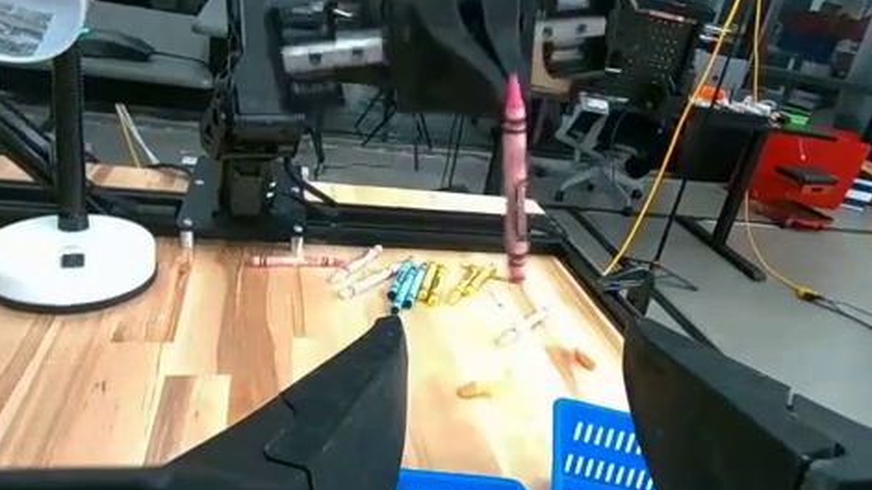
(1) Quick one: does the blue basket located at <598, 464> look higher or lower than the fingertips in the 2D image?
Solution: Lower.
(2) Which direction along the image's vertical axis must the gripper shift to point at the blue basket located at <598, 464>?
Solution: down
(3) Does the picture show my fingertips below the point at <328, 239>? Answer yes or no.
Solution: Yes.
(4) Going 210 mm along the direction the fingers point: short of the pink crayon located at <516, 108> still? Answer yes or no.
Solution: No.
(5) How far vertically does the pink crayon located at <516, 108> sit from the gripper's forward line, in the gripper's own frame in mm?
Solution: up by 19
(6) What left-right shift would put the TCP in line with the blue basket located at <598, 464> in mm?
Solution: right by 76
